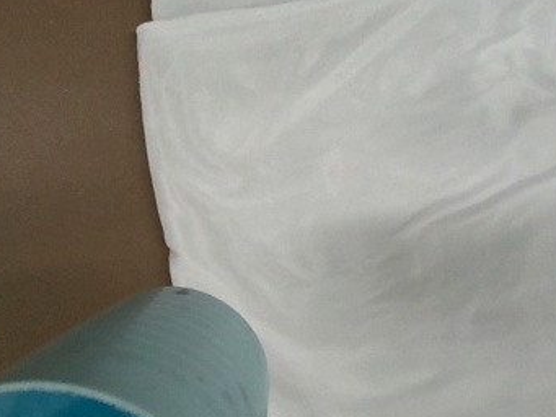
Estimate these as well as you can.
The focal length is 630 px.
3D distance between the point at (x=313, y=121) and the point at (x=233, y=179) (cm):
5.1
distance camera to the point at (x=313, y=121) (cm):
32.8
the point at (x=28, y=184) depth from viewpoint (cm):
34.5
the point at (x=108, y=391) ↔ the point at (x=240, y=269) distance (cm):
22.2
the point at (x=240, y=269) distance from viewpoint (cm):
33.9
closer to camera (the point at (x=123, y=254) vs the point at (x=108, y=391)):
point at (x=108, y=391)
